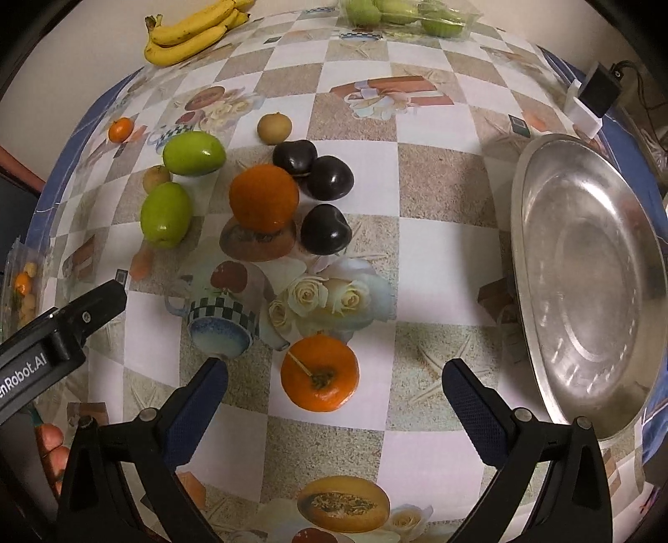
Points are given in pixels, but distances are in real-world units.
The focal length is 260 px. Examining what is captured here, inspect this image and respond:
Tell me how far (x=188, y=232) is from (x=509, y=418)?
0.21m

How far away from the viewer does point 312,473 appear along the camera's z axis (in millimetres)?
119

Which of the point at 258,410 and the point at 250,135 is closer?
the point at 258,410

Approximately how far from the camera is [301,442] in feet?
0.41

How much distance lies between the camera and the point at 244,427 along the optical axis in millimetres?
131

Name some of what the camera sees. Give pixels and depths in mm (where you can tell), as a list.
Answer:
- steel tray [592, 267]
- orange [319, 374]: 103 mm
- counter [439, 200]: 146 mm

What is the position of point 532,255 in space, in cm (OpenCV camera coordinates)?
(13.2, -2.1, 13.1)

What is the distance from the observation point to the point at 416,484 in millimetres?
110

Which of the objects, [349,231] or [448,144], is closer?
[349,231]

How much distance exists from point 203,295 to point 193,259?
2.9 centimetres

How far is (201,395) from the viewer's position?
0.262 feet

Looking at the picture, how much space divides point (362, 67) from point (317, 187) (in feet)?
0.54

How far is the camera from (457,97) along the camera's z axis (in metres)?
0.16

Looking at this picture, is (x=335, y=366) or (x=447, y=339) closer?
(x=335, y=366)

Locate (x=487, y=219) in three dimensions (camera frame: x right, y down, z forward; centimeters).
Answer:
(9.9, -4.3, 14.0)

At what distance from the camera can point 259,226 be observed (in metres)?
0.14

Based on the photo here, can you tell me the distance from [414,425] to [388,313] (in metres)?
0.07

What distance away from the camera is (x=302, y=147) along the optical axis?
0.14 m
